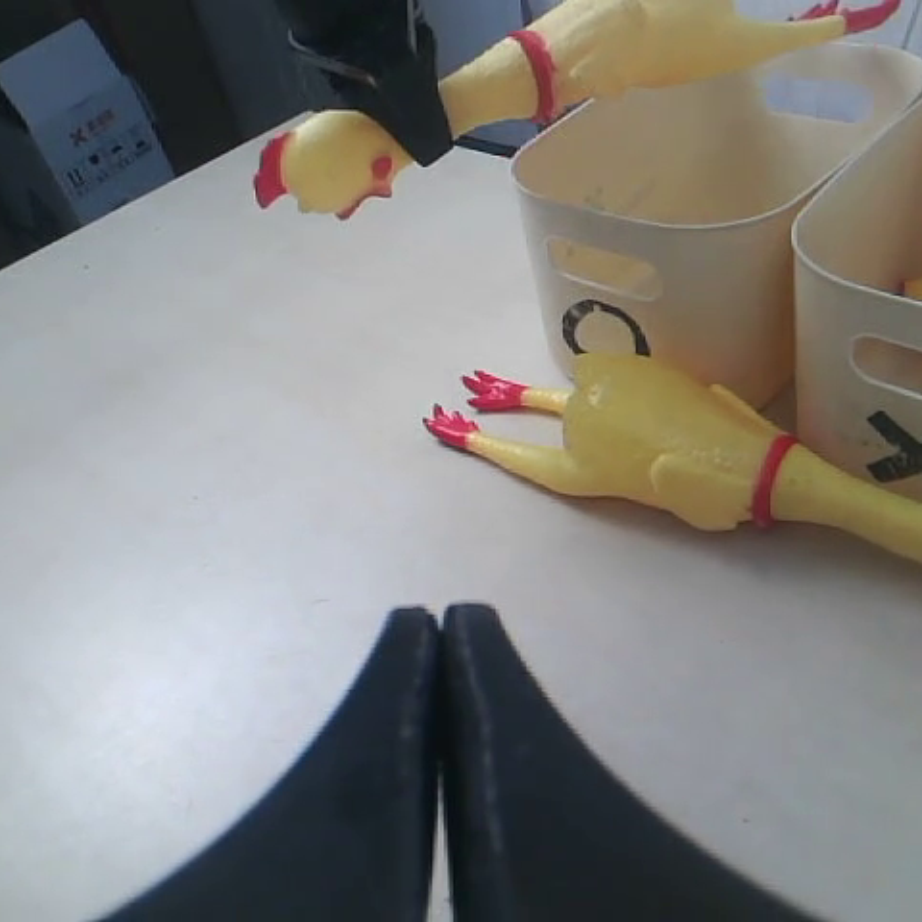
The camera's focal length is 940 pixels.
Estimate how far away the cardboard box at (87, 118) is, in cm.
177.4
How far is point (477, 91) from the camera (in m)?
0.493
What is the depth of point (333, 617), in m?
0.511
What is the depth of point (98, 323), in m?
0.814
